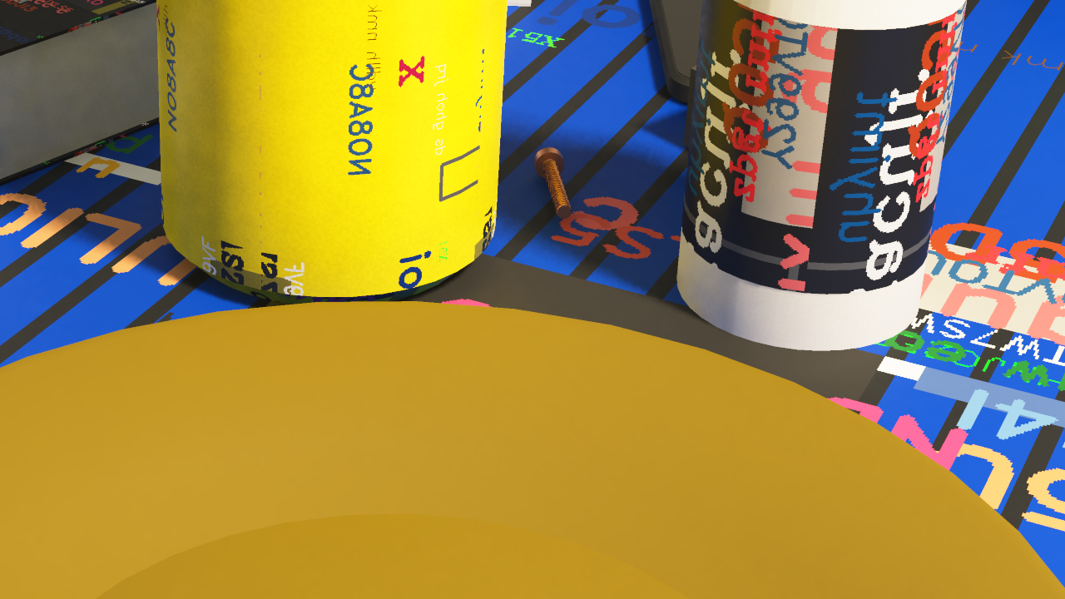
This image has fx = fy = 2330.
A straight line from the bolt at (552, 172) to point (676, 159) would be 4.1 cm long.
With point (636, 499) set to zero depth, the bolt at (552, 172) sits at 13.4 cm.
Point (705, 455) appears at a camera distance of 47.0 cm.
Comparing point (544, 548) with point (841, 285), the object at greater depth is point (841, 285).
The camera sees point (315, 141) at a depth of 51.7 cm.
How much farther point (676, 159) is than point (727, 295) from the camera: 8.4 cm.
The actual distance between point (544, 548) and point (315, 141) is close to 11.4 cm.
The straight-line distance between point (636, 499) and point (705, 455) is 1.7 cm.
